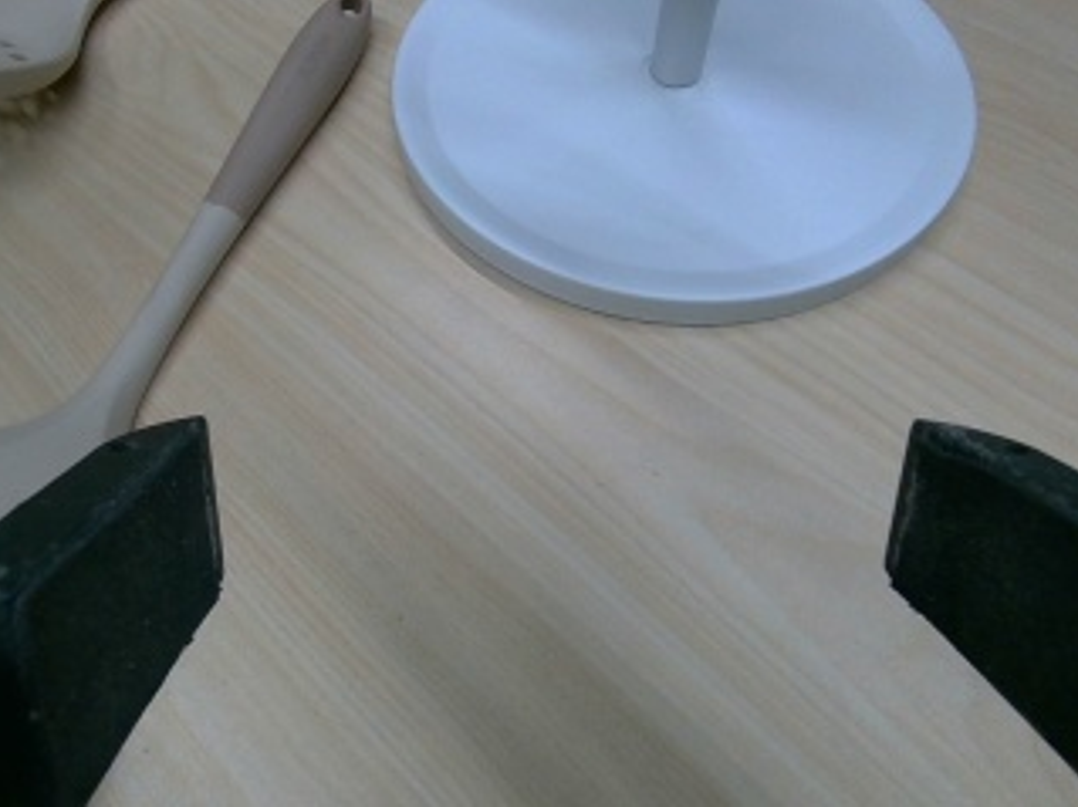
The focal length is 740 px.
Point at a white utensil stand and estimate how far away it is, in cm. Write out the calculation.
Location: (687, 157)
Edges: (407, 160), (968, 160)
Apparent size = 968 − 407 = 561 px
Physical size ≈ 18.9 cm
Depth = focal length × physical size ÷ apparent size = 740 × 18.9 ÷ 561 = 24.9 cm
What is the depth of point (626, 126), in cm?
25.6
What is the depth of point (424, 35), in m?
0.285
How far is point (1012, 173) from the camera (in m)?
0.256
